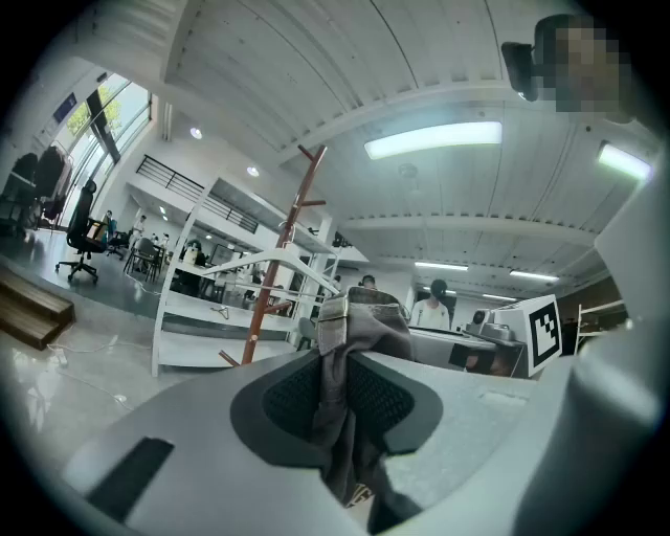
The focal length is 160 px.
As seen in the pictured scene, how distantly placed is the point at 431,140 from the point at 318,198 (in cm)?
212.7

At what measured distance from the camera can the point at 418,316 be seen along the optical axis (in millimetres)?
1935

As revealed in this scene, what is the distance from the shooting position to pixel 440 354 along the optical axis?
0.405 ft

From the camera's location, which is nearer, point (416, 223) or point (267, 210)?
point (267, 210)

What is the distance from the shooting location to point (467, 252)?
10.074ft

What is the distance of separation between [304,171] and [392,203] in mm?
1567

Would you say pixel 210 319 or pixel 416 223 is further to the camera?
pixel 416 223

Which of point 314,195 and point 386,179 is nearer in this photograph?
point 386,179

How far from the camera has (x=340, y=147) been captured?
171.5 centimetres

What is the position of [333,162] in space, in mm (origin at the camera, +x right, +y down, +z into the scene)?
(-31, -1517, 2008)

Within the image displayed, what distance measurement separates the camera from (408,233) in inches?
122.84

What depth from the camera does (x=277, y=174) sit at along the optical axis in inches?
84.62

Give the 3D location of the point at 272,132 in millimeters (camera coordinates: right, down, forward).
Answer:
(-844, -1836, 1648)

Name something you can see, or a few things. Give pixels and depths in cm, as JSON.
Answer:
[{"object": "cloth", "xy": [334, 389], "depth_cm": 9.0}, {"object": "coat rack", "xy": [269, 281], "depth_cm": 48.8}]

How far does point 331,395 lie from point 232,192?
1843 mm

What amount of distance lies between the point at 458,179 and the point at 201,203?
281.9 cm

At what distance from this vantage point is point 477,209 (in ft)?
6.14

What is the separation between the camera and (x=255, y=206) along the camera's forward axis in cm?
158.9
